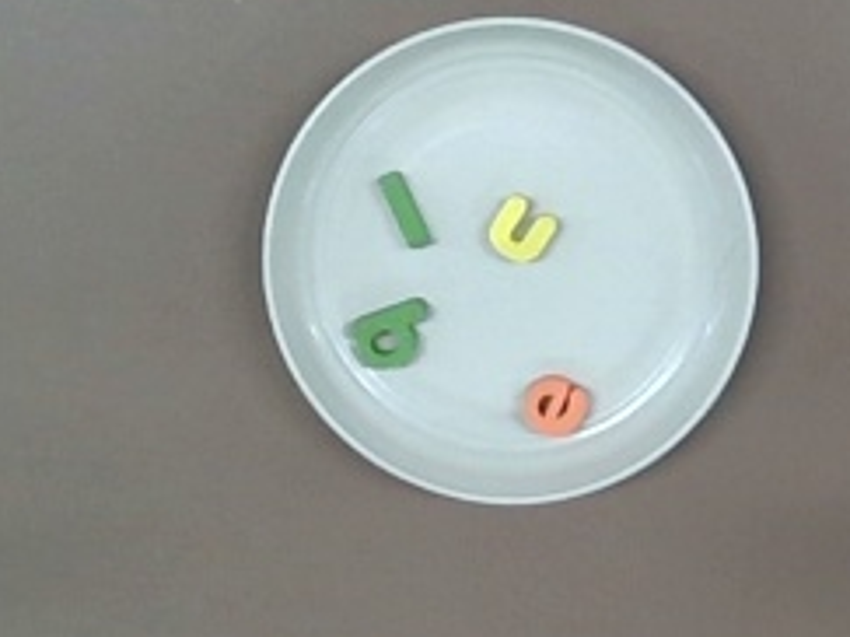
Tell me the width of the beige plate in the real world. 20.0 cm
